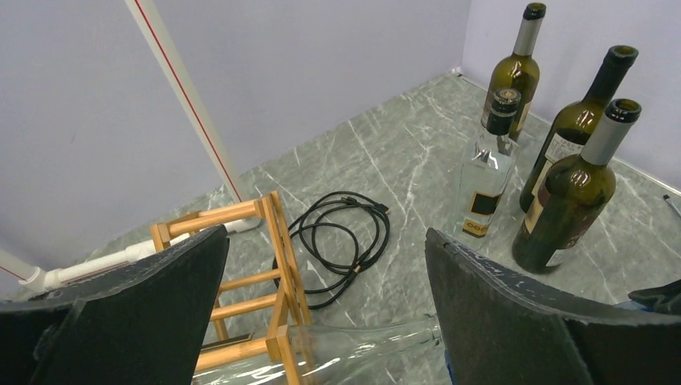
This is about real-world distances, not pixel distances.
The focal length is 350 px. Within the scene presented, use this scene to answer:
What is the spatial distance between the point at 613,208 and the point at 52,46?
35.72 inches

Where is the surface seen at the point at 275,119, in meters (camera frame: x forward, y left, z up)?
(0.726, 0.133, 0.157)

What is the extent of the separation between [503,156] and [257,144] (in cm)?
49.0

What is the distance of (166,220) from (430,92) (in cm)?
68.1

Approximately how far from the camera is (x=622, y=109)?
0.343 metres

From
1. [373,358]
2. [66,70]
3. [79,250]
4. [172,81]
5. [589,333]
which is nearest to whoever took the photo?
[589,333]

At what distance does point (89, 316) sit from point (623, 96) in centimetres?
85.9

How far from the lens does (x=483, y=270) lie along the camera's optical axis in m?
0.096

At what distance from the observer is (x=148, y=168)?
63.8 cm

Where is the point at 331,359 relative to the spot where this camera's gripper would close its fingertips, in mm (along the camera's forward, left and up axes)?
(182, 2, -141)

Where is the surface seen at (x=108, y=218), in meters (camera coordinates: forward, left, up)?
(0.651, 0.439, -0.045)

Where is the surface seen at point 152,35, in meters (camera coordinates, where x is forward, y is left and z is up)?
(0.369, 0.201, 0.171)

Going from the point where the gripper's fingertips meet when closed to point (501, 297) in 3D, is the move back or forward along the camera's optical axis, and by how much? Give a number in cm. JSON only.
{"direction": "back", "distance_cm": 6.9}

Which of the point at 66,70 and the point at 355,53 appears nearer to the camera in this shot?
the point at 66,70

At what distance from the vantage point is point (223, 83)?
61.9 cm

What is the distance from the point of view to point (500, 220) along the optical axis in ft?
1.999

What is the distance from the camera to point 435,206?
645 millimetres

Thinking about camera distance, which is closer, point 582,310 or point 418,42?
point 582,310

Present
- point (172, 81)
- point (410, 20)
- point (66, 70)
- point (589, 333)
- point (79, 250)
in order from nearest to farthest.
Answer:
point (589, 333), point (172, 81), point (66, 70), point (79, 250), point (410, 20)

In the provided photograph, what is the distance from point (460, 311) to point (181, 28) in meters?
0.589

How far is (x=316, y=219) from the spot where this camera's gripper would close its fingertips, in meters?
0.507

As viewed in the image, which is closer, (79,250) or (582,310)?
(582,310)

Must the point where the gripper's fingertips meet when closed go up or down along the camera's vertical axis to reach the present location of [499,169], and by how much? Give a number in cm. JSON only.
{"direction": "up", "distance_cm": 4.9}

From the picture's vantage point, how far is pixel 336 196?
682mm

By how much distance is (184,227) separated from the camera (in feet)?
1.244

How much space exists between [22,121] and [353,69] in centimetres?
57.8

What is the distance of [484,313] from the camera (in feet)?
0.293
